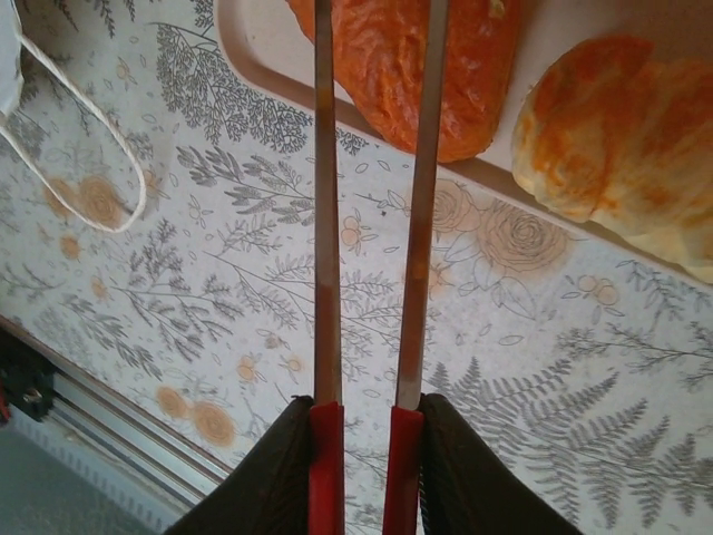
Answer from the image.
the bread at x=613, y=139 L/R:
Right
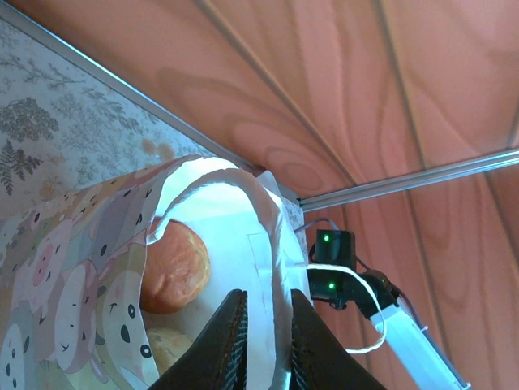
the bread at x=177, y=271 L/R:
Left
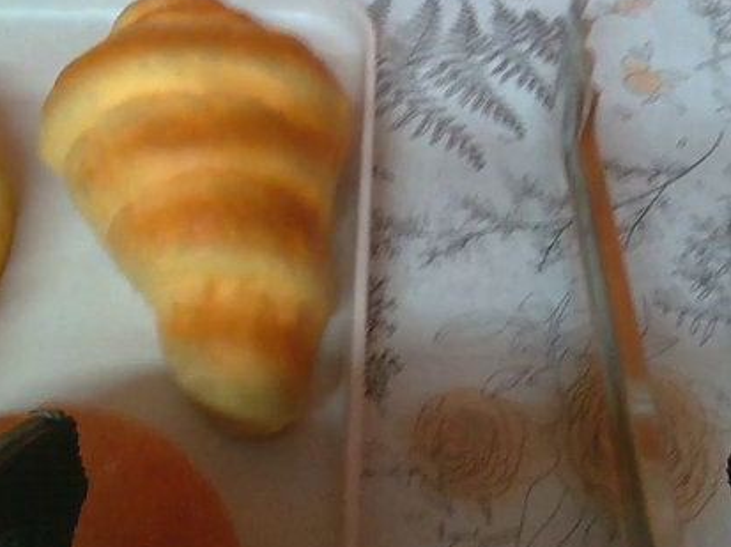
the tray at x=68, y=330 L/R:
Left
